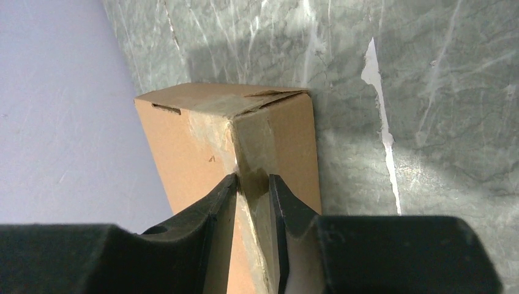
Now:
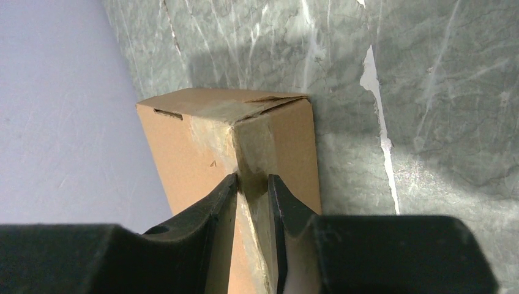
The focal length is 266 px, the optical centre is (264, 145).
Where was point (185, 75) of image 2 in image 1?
[184, 70]
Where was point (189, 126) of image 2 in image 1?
[187, 121]
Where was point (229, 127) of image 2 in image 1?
[227, 122]
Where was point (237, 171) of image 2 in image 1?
[236, 167]
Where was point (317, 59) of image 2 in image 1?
[317, 53]
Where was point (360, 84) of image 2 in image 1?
[361, 78]
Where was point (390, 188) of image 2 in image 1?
[391, 184]
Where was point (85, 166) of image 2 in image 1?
[84, 162]
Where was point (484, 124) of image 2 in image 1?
[488, 118]
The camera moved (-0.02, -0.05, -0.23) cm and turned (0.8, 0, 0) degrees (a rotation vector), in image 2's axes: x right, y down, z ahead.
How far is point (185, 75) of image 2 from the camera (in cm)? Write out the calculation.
In image 1: (184, 70)
Lens distortion: small
Without the rotation = (184, 70) rotated by (-0.8, 0, 0) degrees = (184, 74)
Disparity in x = 184 - 185 = -1 px, too small to triangulate
Depth by eye ≈ 30.5 cm
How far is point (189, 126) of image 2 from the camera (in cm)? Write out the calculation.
In image 1: (187, 121)
Lens distortion: small
Without the rotation = (187, 121) rotated by (-0.8, 0, 0) degrees = (187, 125)
Disparity in x = 187 - 189 = -2 px, too small to triangulate
Depth by eye ≈ 17.0 cm
